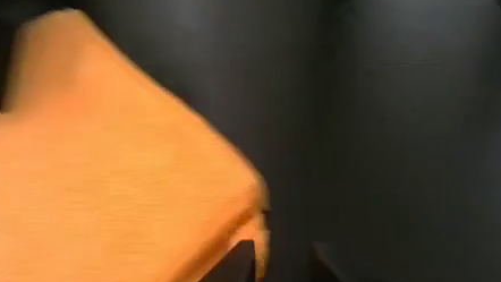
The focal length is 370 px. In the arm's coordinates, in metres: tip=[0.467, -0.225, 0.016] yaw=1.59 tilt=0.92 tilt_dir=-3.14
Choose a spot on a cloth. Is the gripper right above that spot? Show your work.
Cloth: pixel (68, 207)
Where the gripper would land: (277, 278)
Offset right in the picture ≈ -0.075 m
Offset up in the picture ≈ 0.024 m
Picture right, in the arm's axes = (cos(yaw), sin(yaw)) = (cos(1.59), sin(1.59)) = (-0.019, 1.000)
Picture up, in the arm's axes = (-sin(yaw), cos(yaw)) = (-1.000, -0.019)
Move = offset right * picture right + offset up * picture up = -0.075 * (-0.019, 1.000) + 0.024 * (-1.000, -0.019) = (-0.023, -0.075) m
Target = tip + move = (0.467, -0.225) + (-0.023, -0.075) = (0.444, -0.300) m
Distance to move = sqrt((-0.023)^2 + (-0.075)^2) = 0.078 m
Lined up (within 0.02 m)? 0.078 >= 0.02, so no
